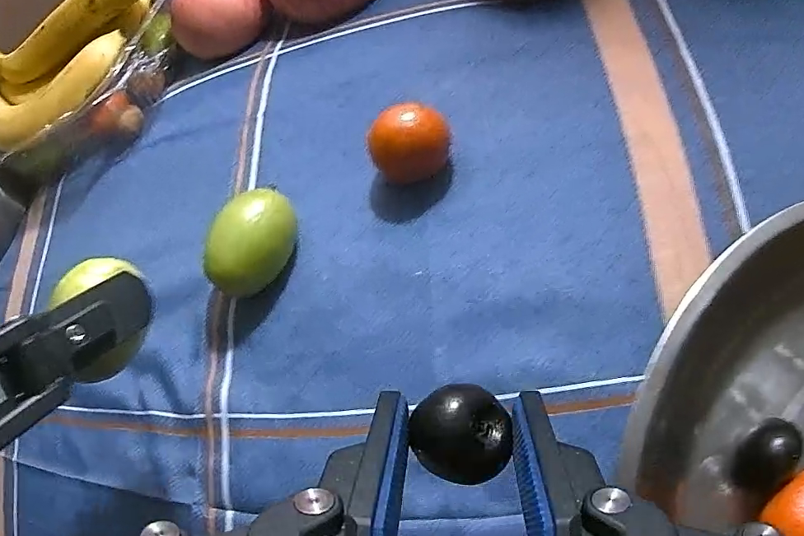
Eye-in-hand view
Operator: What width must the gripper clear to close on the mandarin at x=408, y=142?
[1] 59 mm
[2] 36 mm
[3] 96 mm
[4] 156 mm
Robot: [2]
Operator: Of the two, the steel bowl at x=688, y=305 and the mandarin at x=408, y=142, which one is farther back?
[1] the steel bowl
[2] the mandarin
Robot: [2]
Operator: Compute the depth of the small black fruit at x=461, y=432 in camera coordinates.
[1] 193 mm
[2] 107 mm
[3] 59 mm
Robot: [2]
